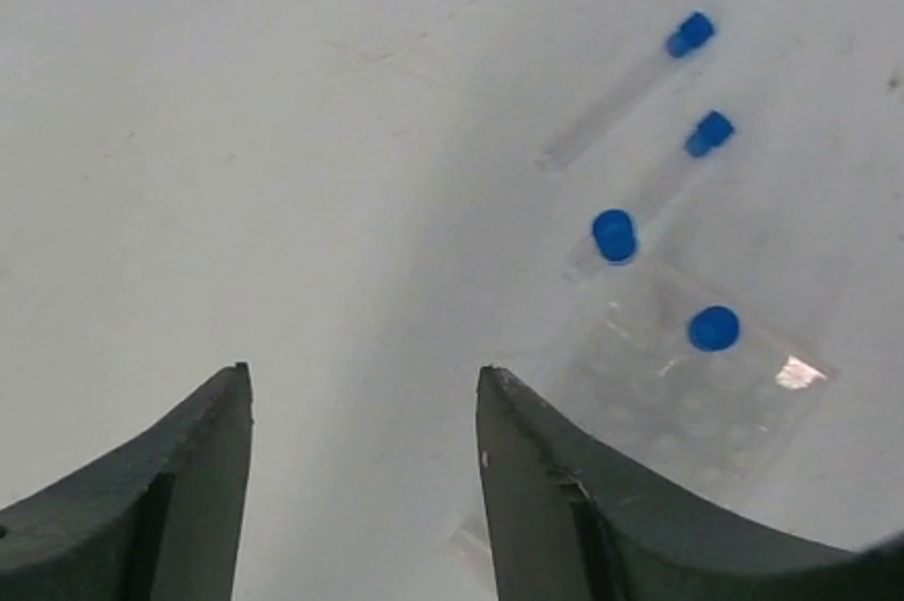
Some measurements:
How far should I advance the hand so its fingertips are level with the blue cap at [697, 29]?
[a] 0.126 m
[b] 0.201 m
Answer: b
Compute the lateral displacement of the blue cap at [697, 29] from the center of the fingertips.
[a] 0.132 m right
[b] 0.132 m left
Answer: a
